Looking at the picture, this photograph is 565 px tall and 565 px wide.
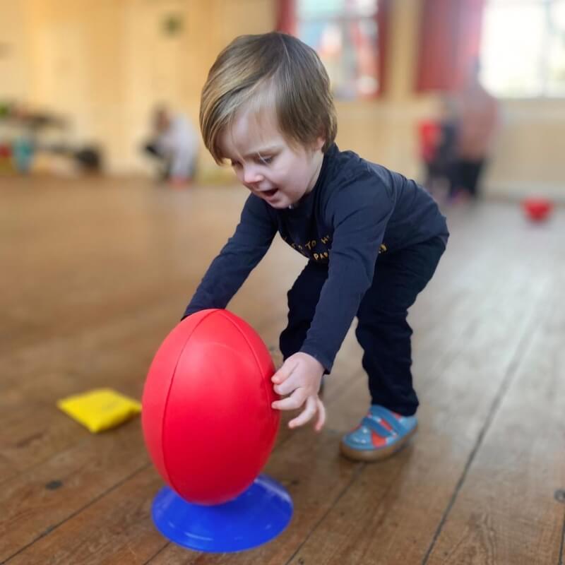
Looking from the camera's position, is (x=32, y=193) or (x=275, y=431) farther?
(x=32, y=193)

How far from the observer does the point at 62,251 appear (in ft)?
10.4

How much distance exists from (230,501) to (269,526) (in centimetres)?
8

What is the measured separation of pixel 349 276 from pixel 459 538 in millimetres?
466

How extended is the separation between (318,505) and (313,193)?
1.75 feet

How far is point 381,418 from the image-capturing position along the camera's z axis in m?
1.27

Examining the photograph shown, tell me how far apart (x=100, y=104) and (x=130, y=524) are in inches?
329

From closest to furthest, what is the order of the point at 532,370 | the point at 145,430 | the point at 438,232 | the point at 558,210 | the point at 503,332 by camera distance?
1. the point at 145,430
2. the point at 438,232
3. the point at 532,370
4. the point at 503,332
5. the point at 558,210

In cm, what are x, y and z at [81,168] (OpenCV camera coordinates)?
(-277, -157, 855)

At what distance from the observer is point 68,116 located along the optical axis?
8.77m

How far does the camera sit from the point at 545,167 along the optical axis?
230 inches

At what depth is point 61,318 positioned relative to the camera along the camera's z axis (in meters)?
2.07

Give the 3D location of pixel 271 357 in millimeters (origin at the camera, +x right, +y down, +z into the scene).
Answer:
(-17, 117, 968)

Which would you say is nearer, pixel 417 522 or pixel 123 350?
pixel 417 522

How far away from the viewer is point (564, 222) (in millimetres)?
4695

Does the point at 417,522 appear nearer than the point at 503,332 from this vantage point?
Yes

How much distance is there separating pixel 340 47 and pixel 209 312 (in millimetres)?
5881

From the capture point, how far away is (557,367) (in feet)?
5.67

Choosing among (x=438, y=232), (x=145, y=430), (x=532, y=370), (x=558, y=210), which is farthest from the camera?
(x=558, y=210)

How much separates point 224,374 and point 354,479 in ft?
1.36

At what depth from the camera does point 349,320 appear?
895 mm

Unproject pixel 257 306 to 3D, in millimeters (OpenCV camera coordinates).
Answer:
(-88, 83, 2174)

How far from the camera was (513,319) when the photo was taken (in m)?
2.19
